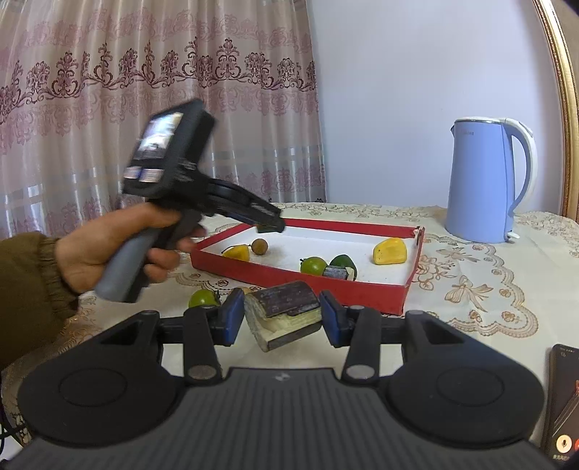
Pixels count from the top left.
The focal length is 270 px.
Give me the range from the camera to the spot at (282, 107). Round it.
133 cm
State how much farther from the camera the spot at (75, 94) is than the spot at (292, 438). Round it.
68 cm
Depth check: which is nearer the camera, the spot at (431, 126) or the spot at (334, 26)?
The spot at (431, 126)
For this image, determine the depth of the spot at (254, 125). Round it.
123 cm
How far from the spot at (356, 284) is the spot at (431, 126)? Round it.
109 cm
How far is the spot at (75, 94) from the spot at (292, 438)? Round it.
119 cm
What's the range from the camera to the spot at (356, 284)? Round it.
26 cm
